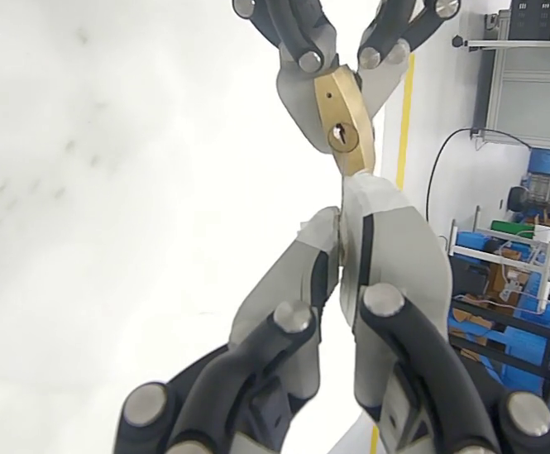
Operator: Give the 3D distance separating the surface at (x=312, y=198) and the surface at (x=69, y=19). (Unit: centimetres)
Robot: 28.0 centimeters.
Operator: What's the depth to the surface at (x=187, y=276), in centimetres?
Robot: 33.9 centimeters.
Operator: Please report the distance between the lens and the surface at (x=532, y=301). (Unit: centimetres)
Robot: 288.0 centimeters.
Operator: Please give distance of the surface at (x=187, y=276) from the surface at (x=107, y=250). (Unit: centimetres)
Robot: 7.5 centimeters.
